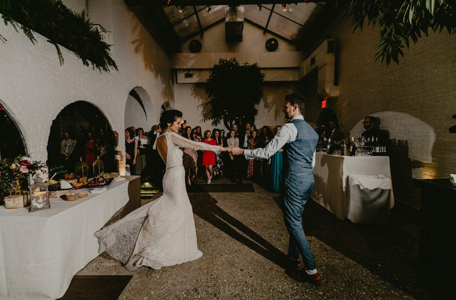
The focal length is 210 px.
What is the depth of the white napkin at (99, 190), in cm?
248.8
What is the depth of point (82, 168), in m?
3.135
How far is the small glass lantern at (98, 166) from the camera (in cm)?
319.5
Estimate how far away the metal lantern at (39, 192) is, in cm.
189.3
